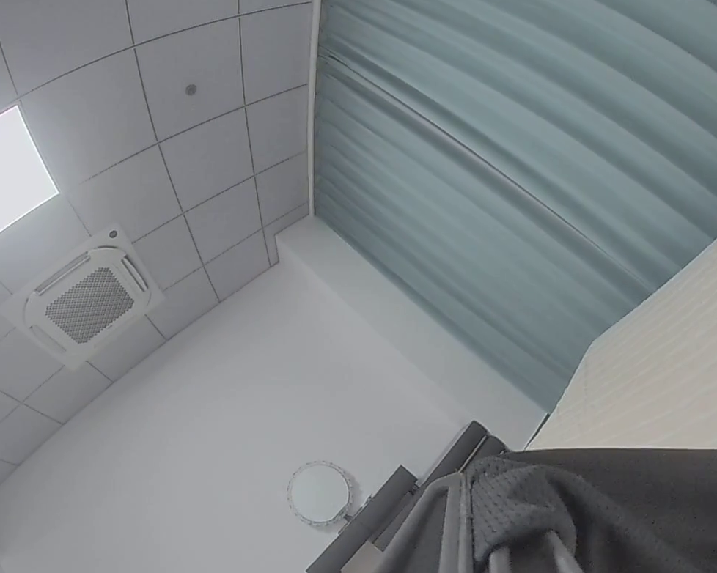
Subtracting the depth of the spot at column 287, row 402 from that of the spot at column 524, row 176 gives -1.47m.
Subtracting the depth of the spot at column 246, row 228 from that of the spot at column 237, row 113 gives -0.87m.
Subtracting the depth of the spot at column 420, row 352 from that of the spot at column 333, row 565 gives -0.83m.
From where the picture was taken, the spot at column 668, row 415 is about 0.59m away.
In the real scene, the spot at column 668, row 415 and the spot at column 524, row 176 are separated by 1.44m, point to point.
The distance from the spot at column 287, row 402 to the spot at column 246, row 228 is 1.50m.
